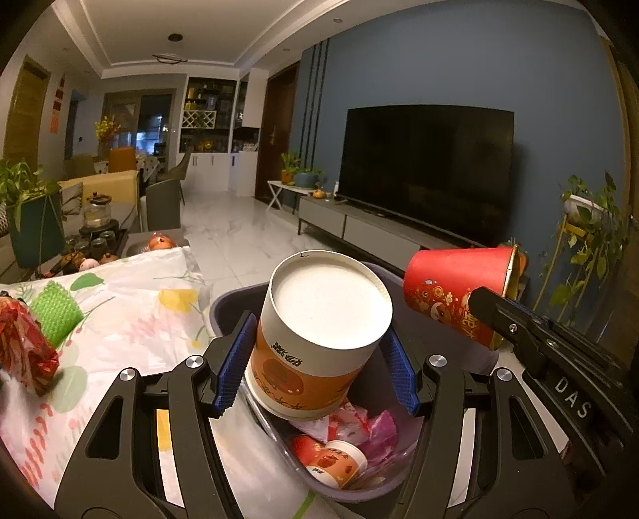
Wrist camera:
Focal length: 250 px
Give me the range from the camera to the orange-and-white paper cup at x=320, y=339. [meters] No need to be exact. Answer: Around 0.08 m.
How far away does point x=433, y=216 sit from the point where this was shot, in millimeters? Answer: Around 1433 mm.
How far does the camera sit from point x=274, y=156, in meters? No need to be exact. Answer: Around 3.57 m.
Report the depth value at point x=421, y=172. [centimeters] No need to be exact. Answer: Around 145 cm.
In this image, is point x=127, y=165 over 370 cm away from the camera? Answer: No.
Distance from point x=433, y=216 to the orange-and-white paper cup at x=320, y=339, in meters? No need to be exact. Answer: Around 1.58 m.
